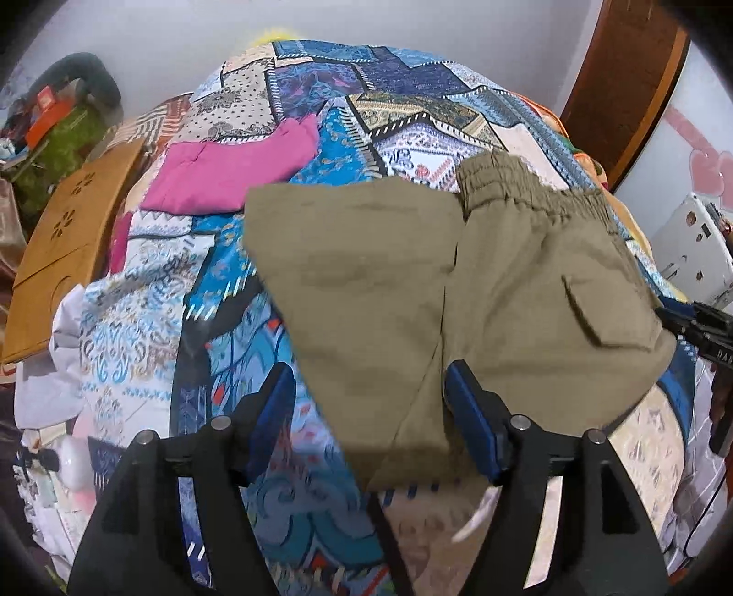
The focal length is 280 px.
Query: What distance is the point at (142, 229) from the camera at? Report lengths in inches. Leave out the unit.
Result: 9.5
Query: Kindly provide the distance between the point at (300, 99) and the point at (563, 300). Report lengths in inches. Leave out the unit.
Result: 21.7
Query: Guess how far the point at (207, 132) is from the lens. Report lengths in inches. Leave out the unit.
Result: 14.6
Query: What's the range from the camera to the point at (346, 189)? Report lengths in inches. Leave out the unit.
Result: 6.3
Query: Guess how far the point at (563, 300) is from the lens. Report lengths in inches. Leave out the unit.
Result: 4.8
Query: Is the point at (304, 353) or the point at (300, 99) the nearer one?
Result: point at (304, 353)
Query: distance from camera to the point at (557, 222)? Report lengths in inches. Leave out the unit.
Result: 5.7
